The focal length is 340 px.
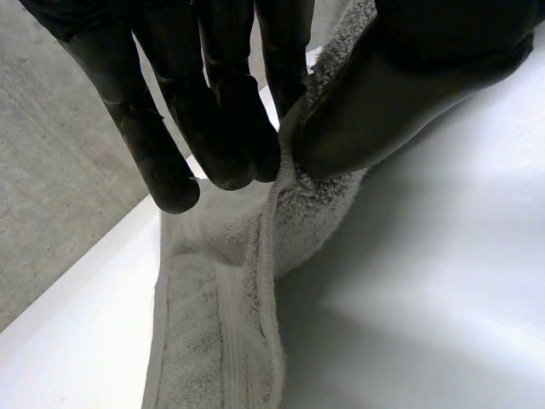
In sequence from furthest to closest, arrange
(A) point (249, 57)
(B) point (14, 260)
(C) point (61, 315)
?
(A) point (249, 57)
(B) point (14, 260)
(C) point (61, 315)

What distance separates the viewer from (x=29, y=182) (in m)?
0.588

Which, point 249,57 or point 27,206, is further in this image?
point 249,57

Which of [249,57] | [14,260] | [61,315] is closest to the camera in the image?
[61,315]

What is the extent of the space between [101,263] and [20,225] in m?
0.171

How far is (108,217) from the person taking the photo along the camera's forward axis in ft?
2.206

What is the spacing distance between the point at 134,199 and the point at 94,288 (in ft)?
0.848

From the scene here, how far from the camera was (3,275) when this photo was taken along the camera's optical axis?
567 millimetres

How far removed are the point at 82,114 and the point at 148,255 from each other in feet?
1.151

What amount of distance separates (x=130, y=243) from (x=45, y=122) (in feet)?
0.925

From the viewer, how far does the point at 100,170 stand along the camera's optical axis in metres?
0.662

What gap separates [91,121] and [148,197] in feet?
0.599

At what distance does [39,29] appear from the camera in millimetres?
596

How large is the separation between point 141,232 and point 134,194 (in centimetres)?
16.9

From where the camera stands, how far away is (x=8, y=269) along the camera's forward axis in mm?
571

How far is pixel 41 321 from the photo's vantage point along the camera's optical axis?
50.0 cm

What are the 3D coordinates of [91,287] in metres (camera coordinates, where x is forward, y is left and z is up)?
(0.497, 0.272, -0.120)

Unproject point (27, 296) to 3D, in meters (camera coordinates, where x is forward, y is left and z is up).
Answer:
(0.588, 0.436, -0.158)

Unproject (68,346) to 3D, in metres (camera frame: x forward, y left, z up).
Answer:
(0.394, 0.244, -0.166)

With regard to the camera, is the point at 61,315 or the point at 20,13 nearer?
the point at 61,315

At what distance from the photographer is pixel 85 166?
2.114 feet

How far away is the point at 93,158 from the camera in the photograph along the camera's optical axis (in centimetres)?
65.3

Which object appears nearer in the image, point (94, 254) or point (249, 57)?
point (94, 254)
